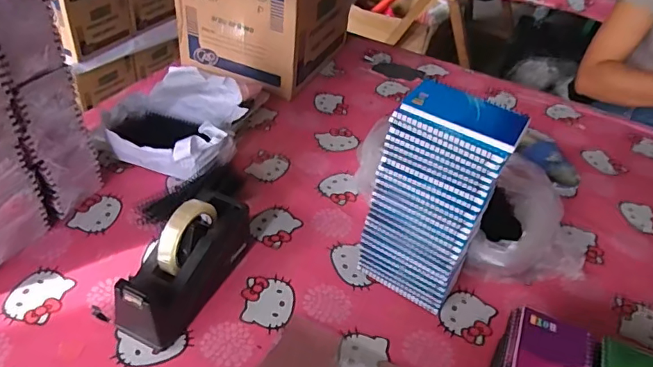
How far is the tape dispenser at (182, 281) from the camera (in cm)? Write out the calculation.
Edge pixels: (234, 199), (128, 336)
Real size ≈ 22.7 cm
Size in pixels = √((234 - 128)² + (336 - 199)²) = 173 px
Focal length ≈ 490 px
Depth = focal length × real size / size in pixels = 490 × 22.7 / 173 = 64.3 cm
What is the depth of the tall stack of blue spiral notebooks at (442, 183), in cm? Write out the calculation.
Edge pixels: (472, 95), (383, 285)
Real size ≈ 27.9 cm
Size in pixels = √((472 - 383)² + (285 - 95)²) = 210 px
Depth = focal length × real size / size in pixels = 490 × 27.9 / 210 = 65.1 cm
